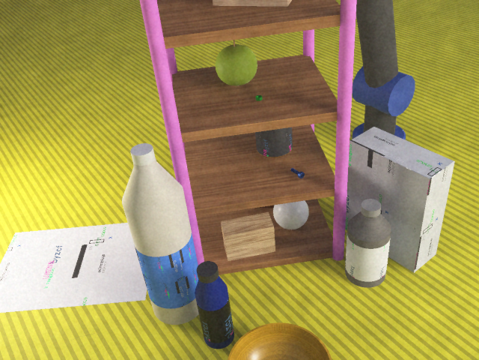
Q: Could you check if the bottle located at (367, 246) is closer to the camera than 70in? (yes/no)
A: yes
Q: Quick one: depth of the block located at (248, 236)?
A: The block located at (248, 236) is at a depth of 34.3in.
Q: What is the distance between the camera and the spot at pixel (313, 207)?
A: From the viewpoint of this photo, the spot at pixel (313, 207) is 39.1in away.
Q: Tell me the distance from the viewpoint to the spot at pixel (451, 191).
A: Judging by eye, the spot at pixel (451, 191) is 40.1in from the camera.
